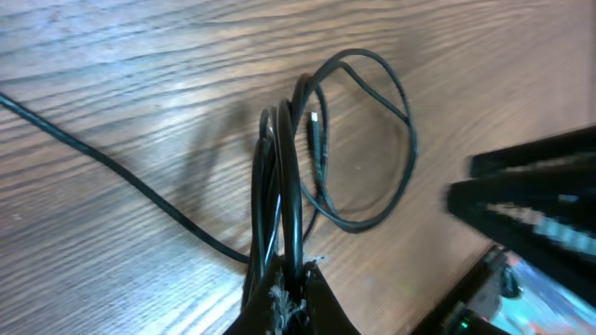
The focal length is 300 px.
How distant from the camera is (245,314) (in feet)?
0.20

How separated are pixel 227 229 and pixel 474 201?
15.2 centimetres

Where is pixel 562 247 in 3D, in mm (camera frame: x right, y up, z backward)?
(109, -33, -125)

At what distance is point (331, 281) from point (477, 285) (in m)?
0.24

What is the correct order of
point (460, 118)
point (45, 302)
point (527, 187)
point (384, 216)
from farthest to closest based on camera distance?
point (460, 118), point (384, 216), point (45, 302), point (527, 187)

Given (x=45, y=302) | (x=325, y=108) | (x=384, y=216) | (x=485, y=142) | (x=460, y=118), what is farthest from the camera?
(x=485, y=142)

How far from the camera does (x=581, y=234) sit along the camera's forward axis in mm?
123

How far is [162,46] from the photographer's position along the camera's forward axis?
173mm

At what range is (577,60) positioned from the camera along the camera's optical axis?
21.17 inches

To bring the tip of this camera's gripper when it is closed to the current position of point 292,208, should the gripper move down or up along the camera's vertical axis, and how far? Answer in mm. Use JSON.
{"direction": "up", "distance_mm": 23}

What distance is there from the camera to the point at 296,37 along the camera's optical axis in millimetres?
221

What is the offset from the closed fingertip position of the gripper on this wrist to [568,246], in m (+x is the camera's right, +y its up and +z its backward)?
(0.113, 0.001, -0.029)

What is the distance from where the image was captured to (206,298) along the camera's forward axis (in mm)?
209

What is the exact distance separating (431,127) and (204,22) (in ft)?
0.82

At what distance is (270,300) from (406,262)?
30.3 centimetres

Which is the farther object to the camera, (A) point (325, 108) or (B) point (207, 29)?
(A) point (325, 108)

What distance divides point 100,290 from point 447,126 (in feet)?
1.15

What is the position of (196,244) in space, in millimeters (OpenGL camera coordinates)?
(-68, -50, -200)

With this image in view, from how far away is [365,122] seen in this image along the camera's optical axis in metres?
0.27

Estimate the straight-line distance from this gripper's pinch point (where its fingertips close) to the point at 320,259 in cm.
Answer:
17.3

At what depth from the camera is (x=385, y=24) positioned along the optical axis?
0.27m

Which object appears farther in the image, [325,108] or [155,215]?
[325,108]

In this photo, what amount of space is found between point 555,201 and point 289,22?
188 mm

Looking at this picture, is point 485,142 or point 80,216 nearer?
point 80,216

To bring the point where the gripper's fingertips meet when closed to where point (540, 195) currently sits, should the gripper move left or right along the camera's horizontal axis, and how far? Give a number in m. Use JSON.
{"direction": "right", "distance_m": 0.102}

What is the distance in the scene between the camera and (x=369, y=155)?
0.912ft

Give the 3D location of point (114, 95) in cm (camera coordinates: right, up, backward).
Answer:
(-10.1, 4.0, -16.4)
